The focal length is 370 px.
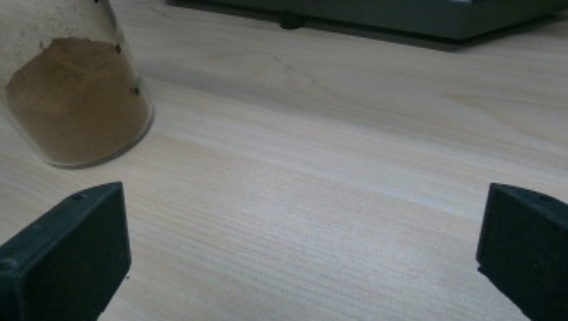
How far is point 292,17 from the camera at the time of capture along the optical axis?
1.057 ft

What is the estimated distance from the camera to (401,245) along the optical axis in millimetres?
169

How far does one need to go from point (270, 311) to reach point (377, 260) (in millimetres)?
52

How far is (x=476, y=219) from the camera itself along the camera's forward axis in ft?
0.578

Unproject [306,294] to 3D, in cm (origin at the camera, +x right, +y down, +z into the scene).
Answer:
(0.9, 5.6, 15.5)

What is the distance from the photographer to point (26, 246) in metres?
0.062

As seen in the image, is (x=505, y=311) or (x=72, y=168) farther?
(x=72, y=168)

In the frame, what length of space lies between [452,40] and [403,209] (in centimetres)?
17.4

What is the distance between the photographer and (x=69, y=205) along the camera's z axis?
0.076 meters

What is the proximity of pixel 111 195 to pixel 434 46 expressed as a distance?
0.894ft

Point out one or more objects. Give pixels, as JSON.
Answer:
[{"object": "glass jar", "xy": [48, 74]}]

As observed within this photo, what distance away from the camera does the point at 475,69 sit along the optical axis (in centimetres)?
26.3

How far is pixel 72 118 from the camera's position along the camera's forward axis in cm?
19.6

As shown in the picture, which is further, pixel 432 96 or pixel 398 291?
pixel 432 96

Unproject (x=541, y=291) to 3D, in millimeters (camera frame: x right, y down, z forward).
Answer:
(52, 27, 77)

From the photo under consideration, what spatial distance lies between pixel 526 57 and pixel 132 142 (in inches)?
10.82

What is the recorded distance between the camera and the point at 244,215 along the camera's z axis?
0.611 feet

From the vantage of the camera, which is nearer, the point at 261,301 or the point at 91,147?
the point at 261,301
